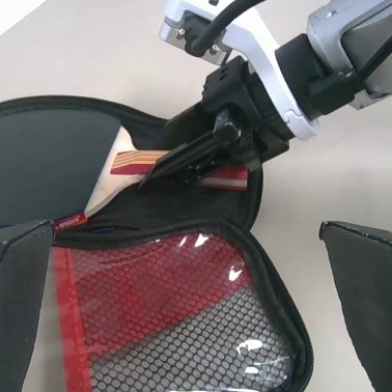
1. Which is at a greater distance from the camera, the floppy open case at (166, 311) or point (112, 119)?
Point (112, 119)
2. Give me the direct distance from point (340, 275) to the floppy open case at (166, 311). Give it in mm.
138mm
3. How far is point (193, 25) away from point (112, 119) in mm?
175mm
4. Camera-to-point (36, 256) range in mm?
89mm
